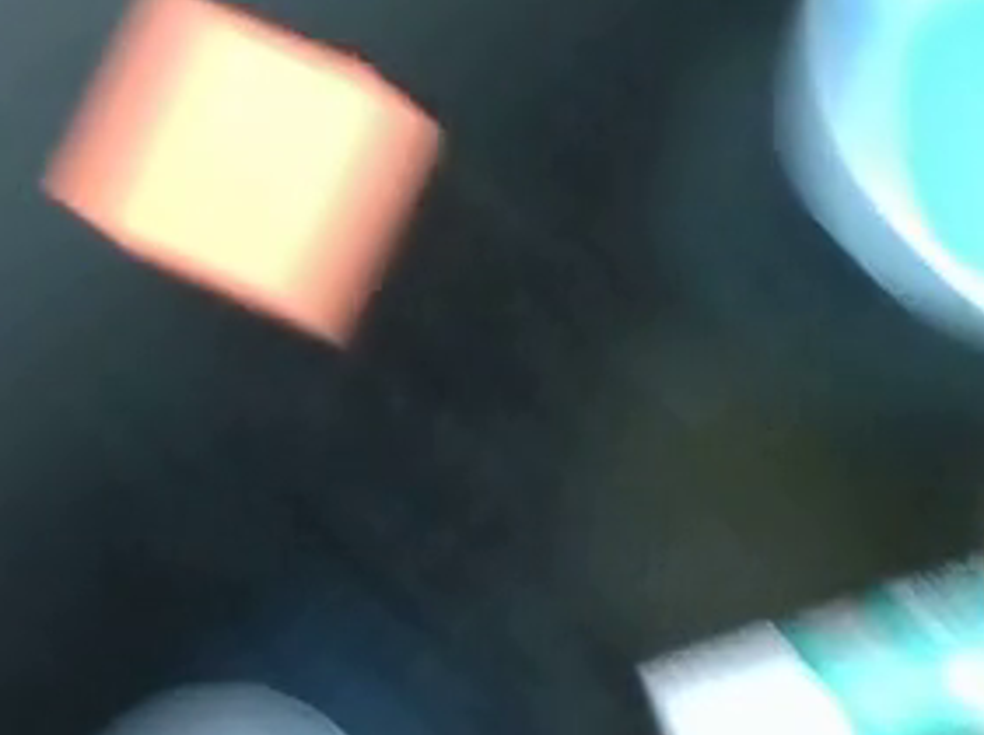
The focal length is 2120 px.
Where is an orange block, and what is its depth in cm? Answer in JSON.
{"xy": [246, 155], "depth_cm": 29.8}
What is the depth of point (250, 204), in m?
0.296
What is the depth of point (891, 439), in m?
0.336
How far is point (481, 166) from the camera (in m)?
0.345
